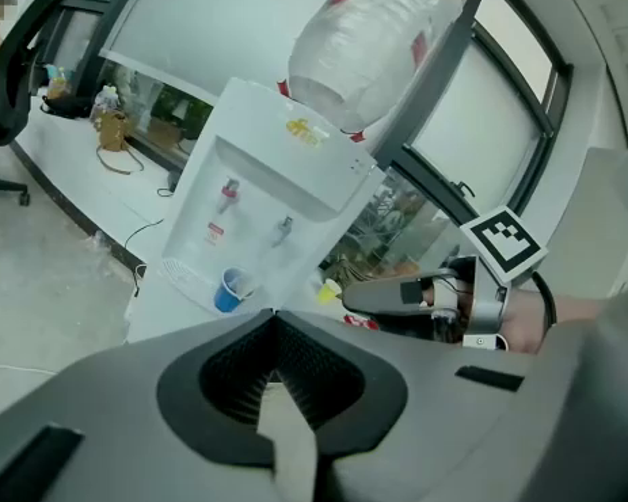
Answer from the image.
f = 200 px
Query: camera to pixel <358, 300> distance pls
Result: About 21.4cm
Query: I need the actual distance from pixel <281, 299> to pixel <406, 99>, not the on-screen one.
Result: About 96.0cm
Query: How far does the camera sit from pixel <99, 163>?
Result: About 48.1cm
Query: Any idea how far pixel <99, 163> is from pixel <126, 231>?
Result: About 30.7cm
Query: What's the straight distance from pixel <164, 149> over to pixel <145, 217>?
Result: About 49.9cm
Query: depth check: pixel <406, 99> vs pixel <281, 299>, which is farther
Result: Pixel <406, 99>
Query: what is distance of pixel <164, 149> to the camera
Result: About 81.8cm
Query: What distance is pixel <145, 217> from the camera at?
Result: About 60.2cm
